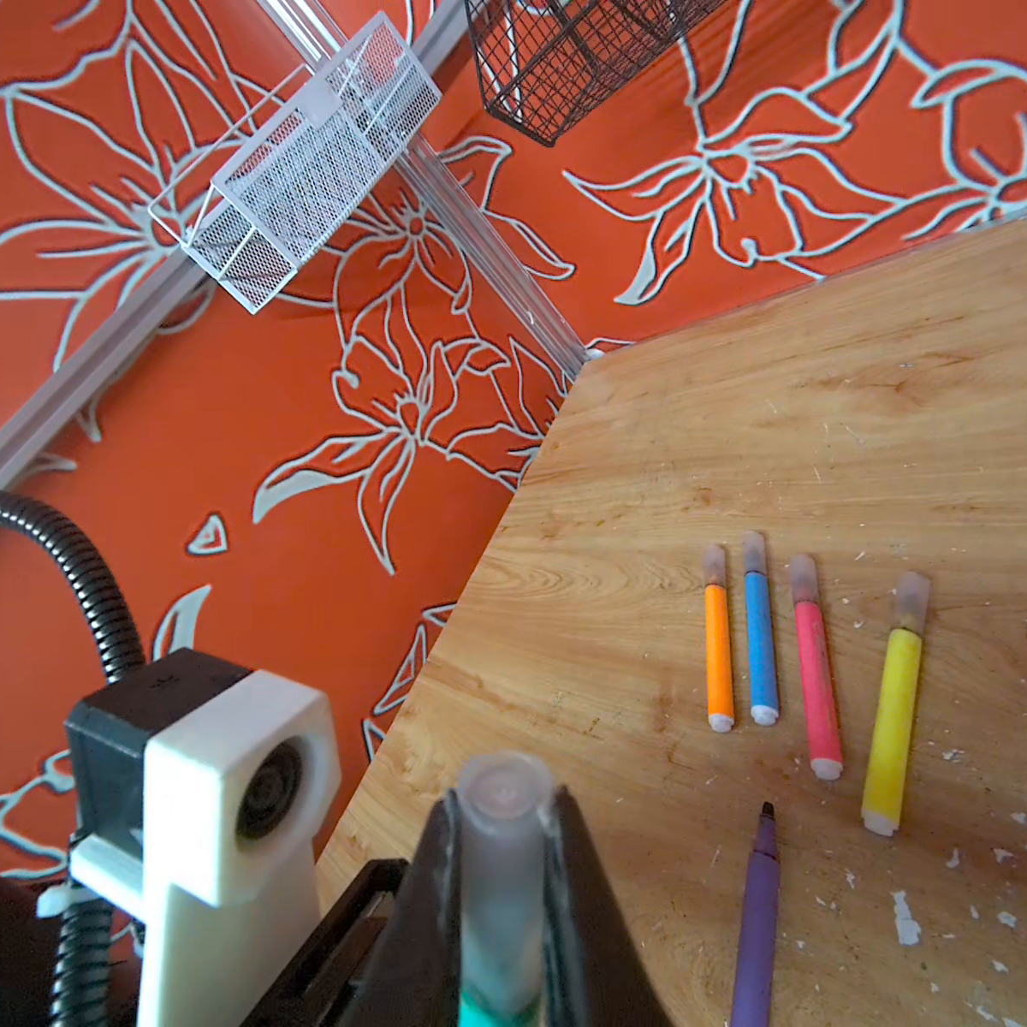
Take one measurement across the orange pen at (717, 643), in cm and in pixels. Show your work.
Physical size ≈ 13.8 cm
Edge pixels: (712, 546), (722, 732)
Apparent size = √((722 − 712)² + (732 − 546)²) = 186 px
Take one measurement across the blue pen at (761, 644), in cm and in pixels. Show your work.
Physical size ≈ 13.6 cm
Edge pixels: (754, 531), (766, 725)
Apparent size = √((766 − 754)² + (725 − 531)²) = 194 px
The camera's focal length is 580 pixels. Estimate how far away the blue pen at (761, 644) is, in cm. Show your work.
Depth = focal length × physical size / apparent size = 580 × 13.6 / 194 = 40.7 cm
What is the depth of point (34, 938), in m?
0.156
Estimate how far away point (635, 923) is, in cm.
33.3
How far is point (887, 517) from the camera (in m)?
0.374
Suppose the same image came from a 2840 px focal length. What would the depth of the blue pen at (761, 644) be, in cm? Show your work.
Depth = focal length × physical size / apparent size = 2840 × 13.6 / 194 = 199.1 cm
